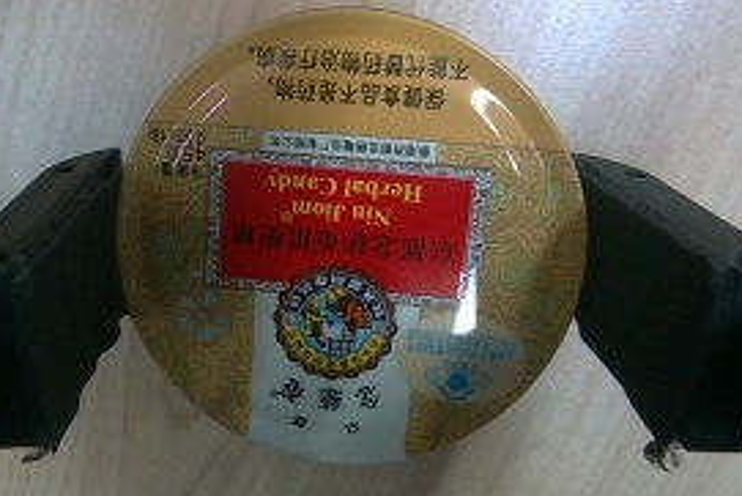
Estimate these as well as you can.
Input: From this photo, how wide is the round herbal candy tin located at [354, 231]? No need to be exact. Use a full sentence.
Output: The span of the round herbal candy tin located at [354, 231] from edge to edge is 7 cm.
